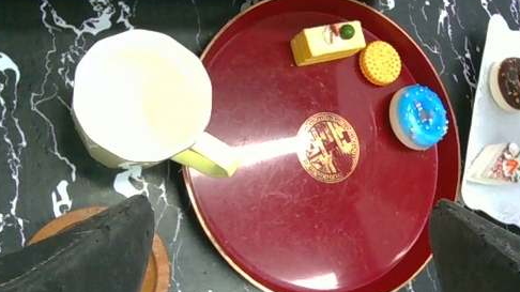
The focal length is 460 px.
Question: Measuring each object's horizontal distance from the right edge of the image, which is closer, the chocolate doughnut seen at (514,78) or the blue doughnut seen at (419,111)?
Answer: The chocolate doughnut

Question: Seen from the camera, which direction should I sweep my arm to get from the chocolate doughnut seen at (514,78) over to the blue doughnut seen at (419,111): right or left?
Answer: Left

